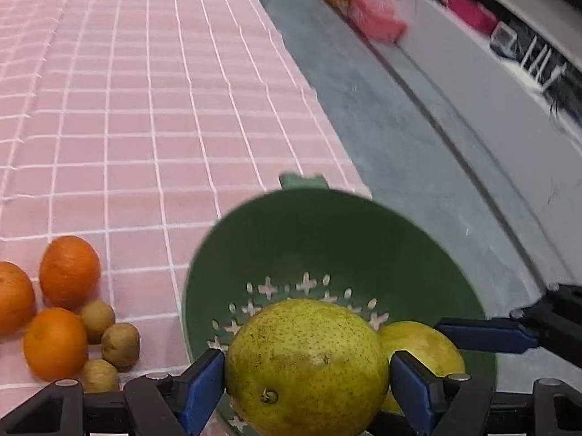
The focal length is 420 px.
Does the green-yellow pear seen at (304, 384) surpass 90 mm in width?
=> no
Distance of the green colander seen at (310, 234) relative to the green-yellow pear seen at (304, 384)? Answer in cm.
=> They're about 17.5 cm apart.
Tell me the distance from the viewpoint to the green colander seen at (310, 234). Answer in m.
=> Roughly 0.289 m from the viewpoint.
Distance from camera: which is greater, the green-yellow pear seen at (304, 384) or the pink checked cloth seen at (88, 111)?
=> My answer is the pink checked cloth.
